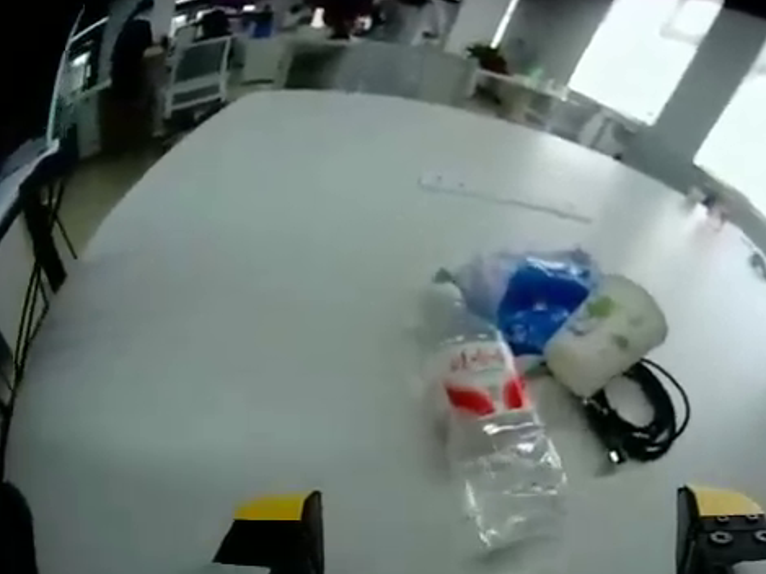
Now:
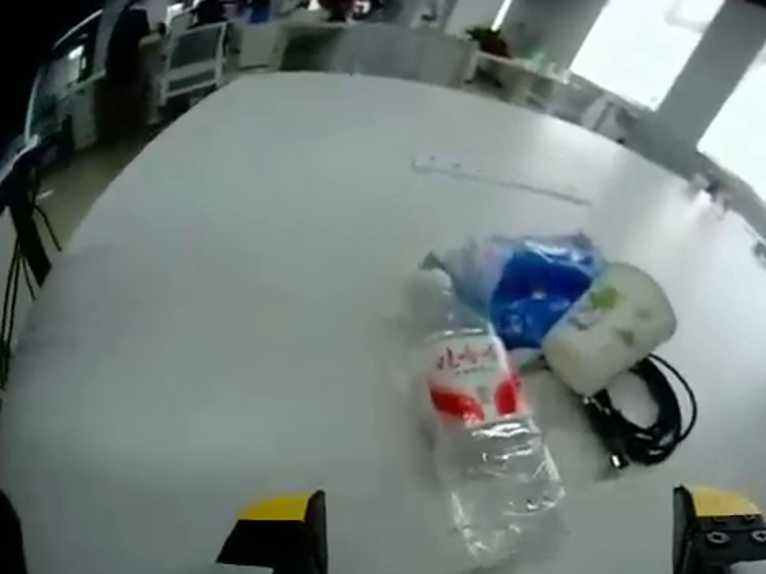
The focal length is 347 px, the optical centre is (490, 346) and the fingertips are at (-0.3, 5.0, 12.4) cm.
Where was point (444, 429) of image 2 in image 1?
[457, 422]
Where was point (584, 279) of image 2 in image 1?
[582, 291]
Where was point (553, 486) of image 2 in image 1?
[557, 476]
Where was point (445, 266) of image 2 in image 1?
[456, 280]
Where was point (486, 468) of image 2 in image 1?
[496, 461]
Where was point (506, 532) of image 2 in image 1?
[514, 521]
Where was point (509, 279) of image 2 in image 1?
[513, 292]
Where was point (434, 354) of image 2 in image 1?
[449, 357]
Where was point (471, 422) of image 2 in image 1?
[483, 416]
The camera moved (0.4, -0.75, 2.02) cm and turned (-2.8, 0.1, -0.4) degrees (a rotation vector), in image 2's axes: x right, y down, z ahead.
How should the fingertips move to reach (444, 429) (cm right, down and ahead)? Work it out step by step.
Same point in image 1: (457, 422)
Lens distortion: small
Corrected for the turn = (457, 422) rotated by (2.8, -0.1, 0.4) degrees = (456, 404)
Shift in y = 404 - 429 = -25 px
Pixels from centre = 404 - 346 = 58 px
Depth = (focal length · move down - pixels from centre · move ahead) / shift = (347 · (-0.75) - 58 · 2.02) / (-25) = (-260.25 - 117.16) / (-25) = -377.41 / (-25) = 15.1 cm
Right of the camera = (x - centre x) · depth / focal length = (444 - 490) · 15.1 / 347 = -2.0 cm
Down from the camera = (y - centre y) · depth / focal length = (429 - 346) · 15.1 / 347 = 3.6 cm
Offset = (right, down, depth) - fingertips = (-2.0, 3.6, 15.1) - (-0.3, 5.0, 12.4) = (-1.7, -1.4, 2.7) cm
Between the fingers? no
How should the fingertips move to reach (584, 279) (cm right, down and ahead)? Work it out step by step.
Same point in image 1: (582, 291)
Lens distortion: small
Corrected for the turn = (582, 291) rotated by (2.8, -0.1, 0.4) degrees = (583, 274)
Shift in y = 274 - 279 = -5 px, too small to triangulate
Depth by eye ≈ 28.7 cm
Right of the camera ≈ 8.1 cm
Down from the camera ≈ -5.8 cm
Offset = (right, down, depth) - fingertips = (8.1, -5.8, 28.7) - (-0.3, 5.0, 12.4) = (8.4, -10.8, 16.3) cm
Between the fingers? no
